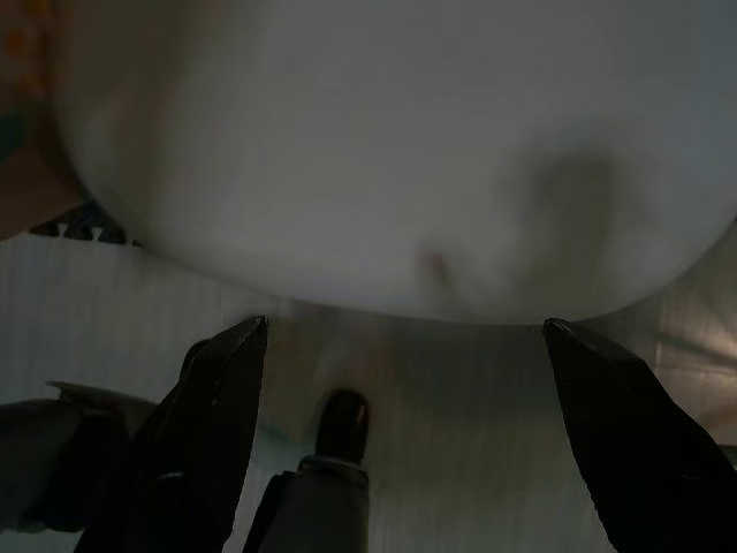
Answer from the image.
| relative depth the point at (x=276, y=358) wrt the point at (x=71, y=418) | 28.9 centimeters |
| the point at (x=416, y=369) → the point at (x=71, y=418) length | 40.8 centimeters |
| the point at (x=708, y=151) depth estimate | 22.1 centimeters |
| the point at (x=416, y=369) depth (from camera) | 64.2 centimeters |
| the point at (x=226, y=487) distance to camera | 8.0 centimeters |
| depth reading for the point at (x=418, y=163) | 23.4 centimeters |
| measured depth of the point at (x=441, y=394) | 63.5 centimeters |
